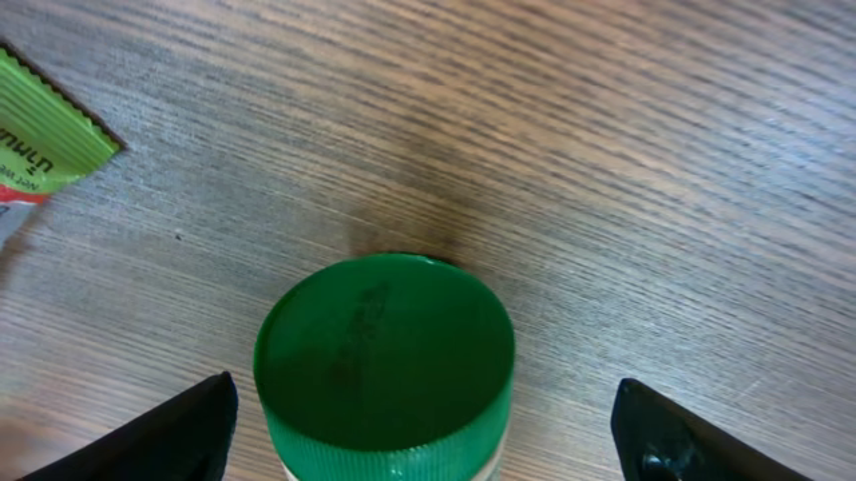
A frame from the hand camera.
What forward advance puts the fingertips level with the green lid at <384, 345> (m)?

0.011 m in the pointing direction.

